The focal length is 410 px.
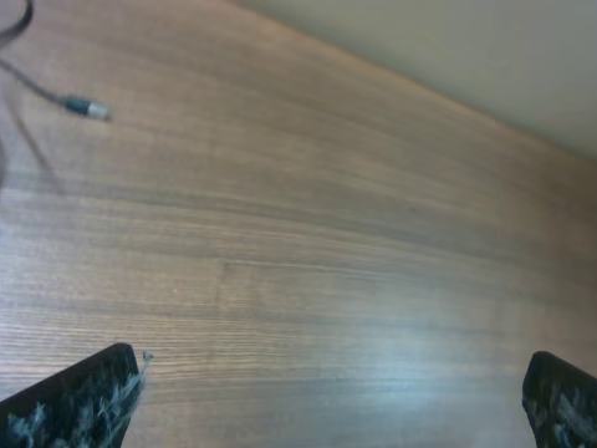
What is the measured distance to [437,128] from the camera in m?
0.541

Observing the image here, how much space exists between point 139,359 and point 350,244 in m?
0.227

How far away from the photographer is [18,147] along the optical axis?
0.329 metres

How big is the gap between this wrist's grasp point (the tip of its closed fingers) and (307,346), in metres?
0.307

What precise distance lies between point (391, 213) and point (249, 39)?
250 millimetres

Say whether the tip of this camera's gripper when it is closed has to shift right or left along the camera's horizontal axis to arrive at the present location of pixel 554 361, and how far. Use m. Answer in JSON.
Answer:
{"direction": "right", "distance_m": 0.046}

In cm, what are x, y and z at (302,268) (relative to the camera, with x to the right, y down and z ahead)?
(0.5, 4.4, 40.7)

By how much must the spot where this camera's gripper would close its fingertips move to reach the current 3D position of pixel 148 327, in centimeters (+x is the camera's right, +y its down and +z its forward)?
(-12.8, 5.0, 24.2)

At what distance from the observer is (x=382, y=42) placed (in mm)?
497

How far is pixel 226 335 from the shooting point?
361mm

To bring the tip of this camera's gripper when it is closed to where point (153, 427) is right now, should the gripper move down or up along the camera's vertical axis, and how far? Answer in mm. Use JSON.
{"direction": "down", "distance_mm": 124}

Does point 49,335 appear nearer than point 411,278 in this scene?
Yes

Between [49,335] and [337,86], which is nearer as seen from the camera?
[49,335]

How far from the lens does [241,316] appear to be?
0.371 m

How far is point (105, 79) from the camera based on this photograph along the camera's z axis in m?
0.369

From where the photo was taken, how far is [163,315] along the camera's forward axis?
344mm

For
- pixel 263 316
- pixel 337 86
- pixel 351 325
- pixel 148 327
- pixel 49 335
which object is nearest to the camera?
pixel 49 335

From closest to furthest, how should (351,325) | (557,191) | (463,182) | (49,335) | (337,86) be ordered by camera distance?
(49,335)
(351,325)
(337,86)
(463,182)
(557,191)

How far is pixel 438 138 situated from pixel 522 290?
24.7cm

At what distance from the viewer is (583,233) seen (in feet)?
2.114

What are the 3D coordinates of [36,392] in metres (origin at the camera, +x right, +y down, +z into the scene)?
(-0.044, 0.028, 0.071)

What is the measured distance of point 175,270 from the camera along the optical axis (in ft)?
1.169

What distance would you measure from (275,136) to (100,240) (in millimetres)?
194

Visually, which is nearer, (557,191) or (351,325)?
(351,325)

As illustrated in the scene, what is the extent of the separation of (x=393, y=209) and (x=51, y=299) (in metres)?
0.344

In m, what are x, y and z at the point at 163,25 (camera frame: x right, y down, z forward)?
(-0.130, -0.193, 0.403)

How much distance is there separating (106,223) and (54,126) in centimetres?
8.8
